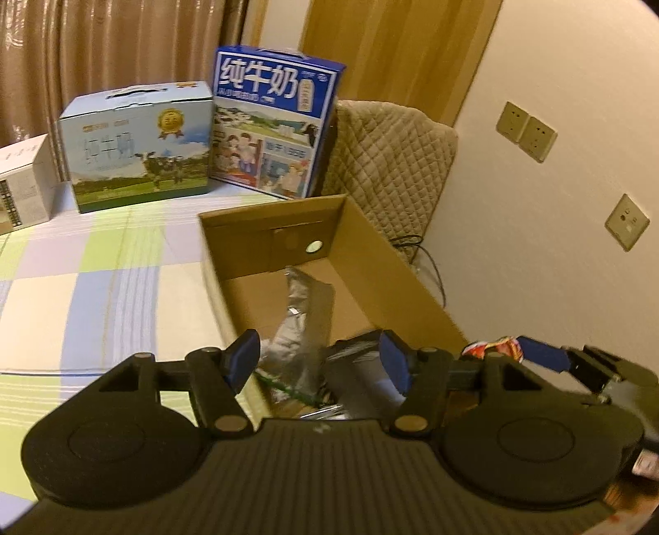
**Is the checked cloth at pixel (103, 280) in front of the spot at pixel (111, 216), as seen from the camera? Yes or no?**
yes

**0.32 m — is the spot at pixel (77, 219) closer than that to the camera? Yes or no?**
no

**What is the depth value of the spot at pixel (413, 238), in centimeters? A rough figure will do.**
97 cm

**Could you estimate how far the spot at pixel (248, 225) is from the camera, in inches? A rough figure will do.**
15 in

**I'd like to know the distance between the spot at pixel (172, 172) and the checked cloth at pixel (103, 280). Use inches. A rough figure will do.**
9 in

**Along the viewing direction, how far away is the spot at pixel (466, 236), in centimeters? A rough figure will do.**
84 cm

